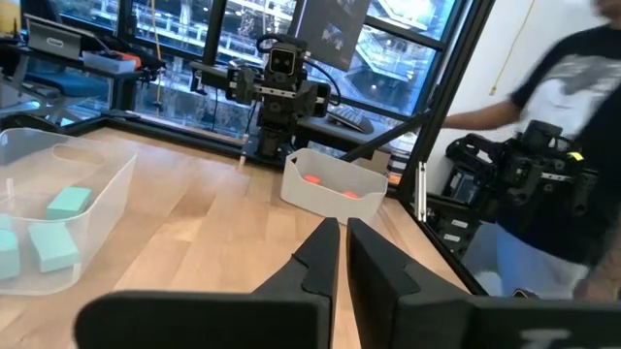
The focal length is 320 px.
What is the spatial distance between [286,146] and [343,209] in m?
0.284

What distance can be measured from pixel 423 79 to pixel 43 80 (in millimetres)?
3594

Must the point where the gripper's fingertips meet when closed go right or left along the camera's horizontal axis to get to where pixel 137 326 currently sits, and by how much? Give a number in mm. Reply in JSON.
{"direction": "left", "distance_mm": 30}

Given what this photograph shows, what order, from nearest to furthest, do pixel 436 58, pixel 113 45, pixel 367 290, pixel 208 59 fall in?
pixel 367 290 → pixel 208 59 → pixel 113 45 → pixel 436 58

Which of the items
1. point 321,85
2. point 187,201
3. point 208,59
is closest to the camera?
point 187,201

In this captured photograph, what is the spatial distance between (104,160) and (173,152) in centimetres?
24.5

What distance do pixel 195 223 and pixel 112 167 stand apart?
0.458 ft

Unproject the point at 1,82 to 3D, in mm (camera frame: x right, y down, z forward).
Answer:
(-2616, -793, 2611)

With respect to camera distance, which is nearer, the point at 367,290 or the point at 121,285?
the point at 367,290

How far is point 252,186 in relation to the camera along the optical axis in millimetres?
633

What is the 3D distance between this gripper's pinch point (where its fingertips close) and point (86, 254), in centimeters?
31.2

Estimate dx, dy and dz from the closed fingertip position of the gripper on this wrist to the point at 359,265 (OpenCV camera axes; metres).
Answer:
(0.002, 0.004, -0.028)

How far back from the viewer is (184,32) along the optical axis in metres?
3.174

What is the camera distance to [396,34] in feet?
11.150

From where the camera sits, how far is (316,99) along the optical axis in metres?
0.569

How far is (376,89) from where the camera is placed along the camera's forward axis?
3.571 metres

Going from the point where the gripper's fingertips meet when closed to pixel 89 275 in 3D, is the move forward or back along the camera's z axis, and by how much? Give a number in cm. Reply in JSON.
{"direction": "forward", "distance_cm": 20.1}

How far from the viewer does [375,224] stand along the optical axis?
657 mm

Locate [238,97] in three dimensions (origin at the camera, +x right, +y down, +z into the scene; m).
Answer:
(-0.135, -0.144, 0.563)

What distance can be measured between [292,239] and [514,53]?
3162 mm

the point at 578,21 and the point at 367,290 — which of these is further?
the point at 578,21

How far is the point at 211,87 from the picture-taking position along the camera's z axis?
3.985ft

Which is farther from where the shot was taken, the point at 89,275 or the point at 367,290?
the point at 89,275

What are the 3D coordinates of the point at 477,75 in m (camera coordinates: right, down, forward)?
(1.528, -0.952, 2.896)

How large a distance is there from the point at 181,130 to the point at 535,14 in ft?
10.539

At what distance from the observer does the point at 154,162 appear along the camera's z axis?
1.977 feet

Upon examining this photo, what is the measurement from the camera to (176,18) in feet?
10.274
